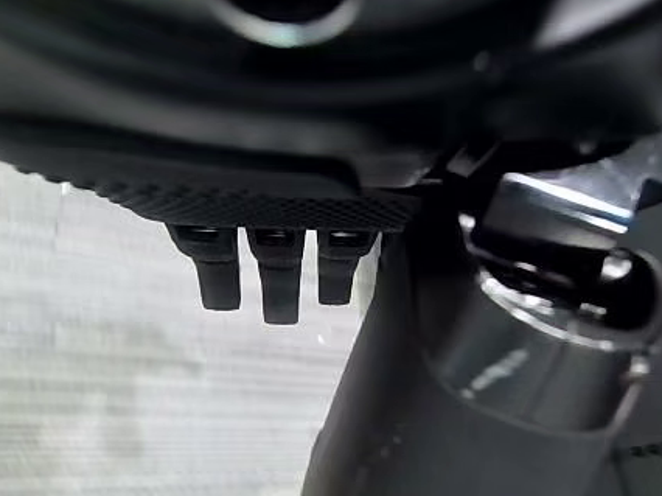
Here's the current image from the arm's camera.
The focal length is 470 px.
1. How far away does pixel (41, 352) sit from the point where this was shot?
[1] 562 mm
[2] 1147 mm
1
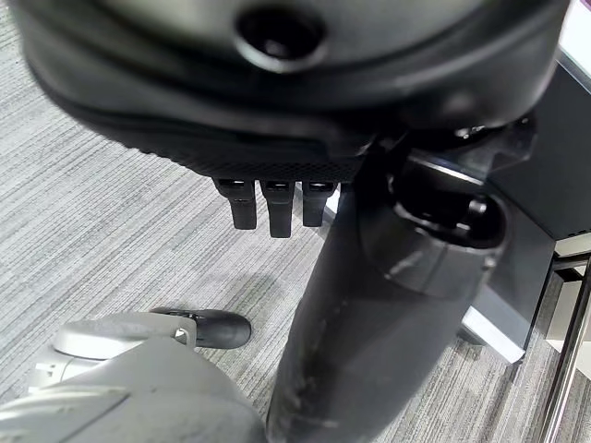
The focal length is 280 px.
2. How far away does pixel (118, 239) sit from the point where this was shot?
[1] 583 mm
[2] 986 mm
1
